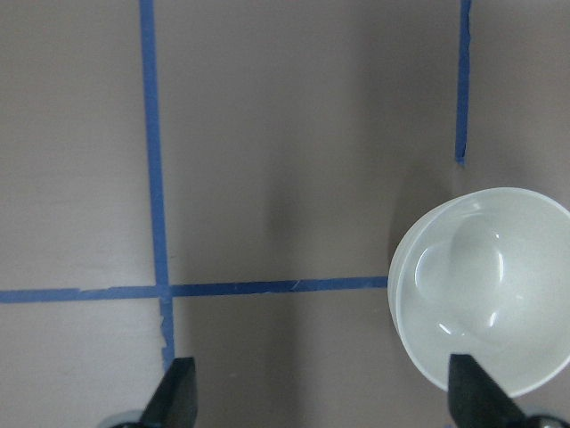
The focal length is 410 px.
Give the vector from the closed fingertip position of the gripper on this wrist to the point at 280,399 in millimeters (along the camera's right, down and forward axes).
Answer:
(-18, 95, 183)

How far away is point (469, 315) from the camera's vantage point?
35.6cm

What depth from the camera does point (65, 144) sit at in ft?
0.982

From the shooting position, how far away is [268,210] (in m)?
0.323

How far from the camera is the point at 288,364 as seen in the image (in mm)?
341

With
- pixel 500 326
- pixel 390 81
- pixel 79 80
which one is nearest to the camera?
pixel 79 80

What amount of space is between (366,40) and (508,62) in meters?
0.121

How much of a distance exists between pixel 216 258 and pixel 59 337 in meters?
0.134

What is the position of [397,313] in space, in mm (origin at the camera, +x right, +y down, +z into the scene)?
(72, 64, 271)

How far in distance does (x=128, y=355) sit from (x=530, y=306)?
323 mm

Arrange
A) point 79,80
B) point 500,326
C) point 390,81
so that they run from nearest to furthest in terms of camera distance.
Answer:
point 79,80 → point 390,81 → point 500,326

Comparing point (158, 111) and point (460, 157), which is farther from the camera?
point (460, 157)

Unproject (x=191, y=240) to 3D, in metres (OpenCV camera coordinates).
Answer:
(-0.074, 0.019, 0.319)

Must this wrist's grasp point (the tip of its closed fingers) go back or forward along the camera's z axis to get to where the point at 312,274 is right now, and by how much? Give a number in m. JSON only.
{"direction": "forward", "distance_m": 0.174}

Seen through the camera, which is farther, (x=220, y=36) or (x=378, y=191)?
(x=378, y=191)

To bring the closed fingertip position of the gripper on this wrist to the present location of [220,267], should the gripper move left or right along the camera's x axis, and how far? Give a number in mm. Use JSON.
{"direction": "left", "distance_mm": 65}

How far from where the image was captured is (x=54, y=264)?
308 millimetres

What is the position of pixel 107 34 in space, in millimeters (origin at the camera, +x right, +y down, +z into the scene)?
(-128, -129, 294)

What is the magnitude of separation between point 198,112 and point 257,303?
0.155 meters

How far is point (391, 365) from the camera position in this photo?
35.3cm

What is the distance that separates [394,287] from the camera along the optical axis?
0.922 ft

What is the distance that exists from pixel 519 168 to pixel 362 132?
0.462 feet

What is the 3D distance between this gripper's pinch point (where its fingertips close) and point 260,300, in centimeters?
17.4

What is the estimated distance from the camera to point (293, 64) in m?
0.313

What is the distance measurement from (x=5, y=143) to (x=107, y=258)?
108 millimetres

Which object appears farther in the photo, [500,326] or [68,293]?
[500,326]

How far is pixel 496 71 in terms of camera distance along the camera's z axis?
33.4 cm
